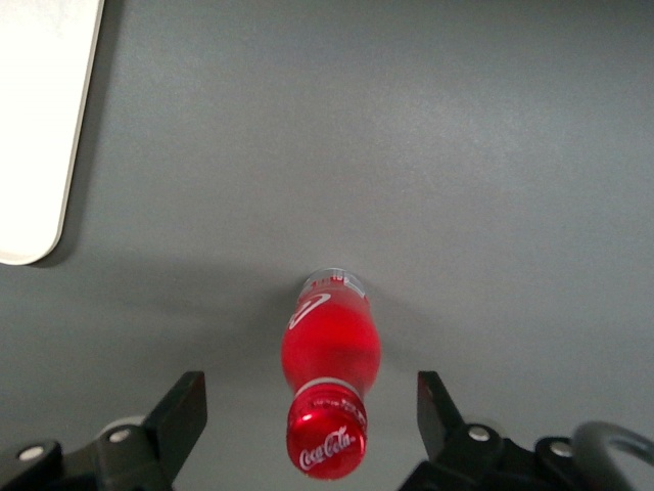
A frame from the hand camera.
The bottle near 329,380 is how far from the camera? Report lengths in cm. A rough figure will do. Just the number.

15

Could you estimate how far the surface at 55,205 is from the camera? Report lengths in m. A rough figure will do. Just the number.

0.30

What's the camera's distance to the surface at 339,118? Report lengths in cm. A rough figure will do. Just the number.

30

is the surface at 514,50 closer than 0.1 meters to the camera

No

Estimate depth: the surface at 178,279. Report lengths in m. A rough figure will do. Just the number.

0.31

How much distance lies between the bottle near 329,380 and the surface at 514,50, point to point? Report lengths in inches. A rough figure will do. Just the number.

11

